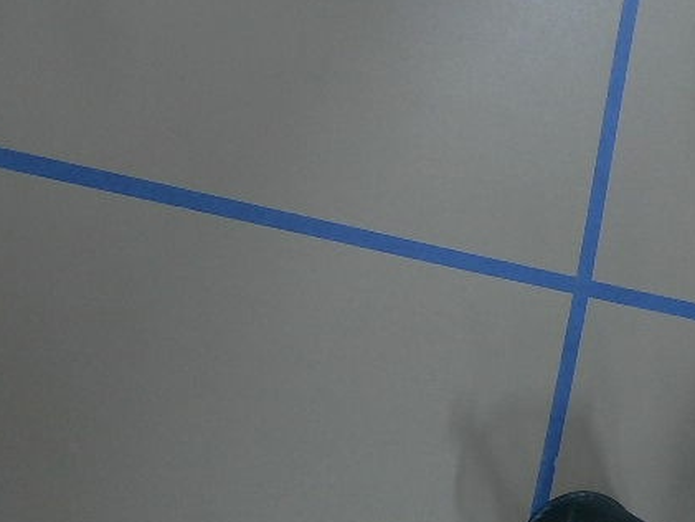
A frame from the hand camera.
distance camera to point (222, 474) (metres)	0.413
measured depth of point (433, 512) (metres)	0.436
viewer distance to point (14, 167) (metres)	0.390
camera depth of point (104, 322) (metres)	0.400
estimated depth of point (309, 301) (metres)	0.420
